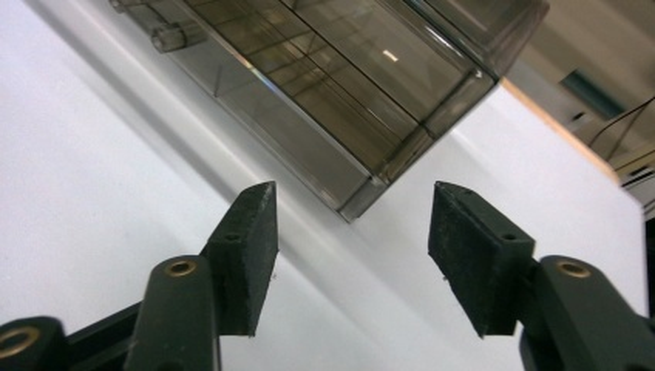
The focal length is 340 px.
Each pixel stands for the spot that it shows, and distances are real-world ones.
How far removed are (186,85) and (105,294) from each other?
11.7 centimetres

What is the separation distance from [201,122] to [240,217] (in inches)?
4.66

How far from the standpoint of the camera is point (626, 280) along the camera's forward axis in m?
0.26

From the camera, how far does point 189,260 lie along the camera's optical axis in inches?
2.66

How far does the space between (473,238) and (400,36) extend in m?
0.08

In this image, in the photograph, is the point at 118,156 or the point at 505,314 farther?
the point at 118,156

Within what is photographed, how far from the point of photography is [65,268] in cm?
12.4

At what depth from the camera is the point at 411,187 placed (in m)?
0.22

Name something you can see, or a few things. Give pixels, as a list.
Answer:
- box (340, 85)

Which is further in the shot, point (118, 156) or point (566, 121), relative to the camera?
point (566, 121)

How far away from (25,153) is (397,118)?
156 mm

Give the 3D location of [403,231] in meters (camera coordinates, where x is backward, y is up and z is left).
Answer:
(-0.197, -0.027, -0.045)

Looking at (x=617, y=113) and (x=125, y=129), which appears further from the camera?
(x=617, y=113)

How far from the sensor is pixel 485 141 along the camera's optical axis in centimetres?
28.1

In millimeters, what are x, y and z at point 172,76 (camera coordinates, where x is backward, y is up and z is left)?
(-189, 61, 87)

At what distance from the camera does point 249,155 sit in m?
0.18

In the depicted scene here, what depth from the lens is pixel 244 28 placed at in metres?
0.16

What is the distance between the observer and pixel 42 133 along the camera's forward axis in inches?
5.75
